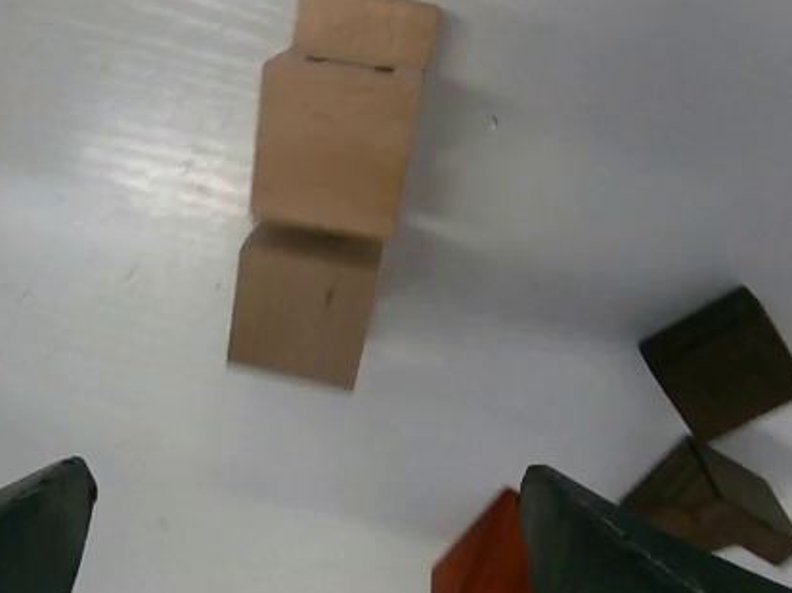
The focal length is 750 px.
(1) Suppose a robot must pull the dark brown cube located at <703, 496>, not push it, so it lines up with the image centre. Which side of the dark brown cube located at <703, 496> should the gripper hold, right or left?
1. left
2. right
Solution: 1
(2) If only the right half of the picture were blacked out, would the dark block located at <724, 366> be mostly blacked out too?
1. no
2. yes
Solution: 2
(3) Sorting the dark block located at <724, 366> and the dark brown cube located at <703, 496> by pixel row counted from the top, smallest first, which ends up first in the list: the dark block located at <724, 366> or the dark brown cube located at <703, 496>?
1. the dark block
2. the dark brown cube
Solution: 1
